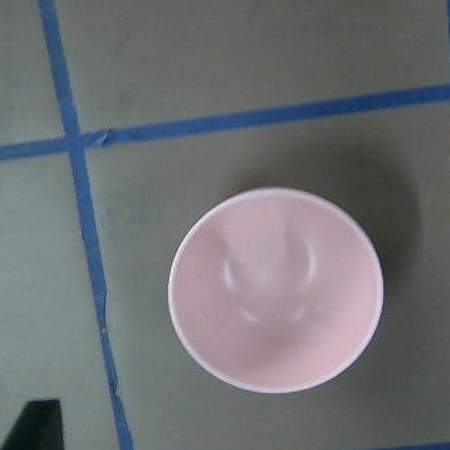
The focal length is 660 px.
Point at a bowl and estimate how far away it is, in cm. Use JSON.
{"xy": [275, 274], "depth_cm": 41.2}
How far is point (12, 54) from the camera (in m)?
0.393
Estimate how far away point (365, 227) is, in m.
0.407
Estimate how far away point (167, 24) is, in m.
0.385
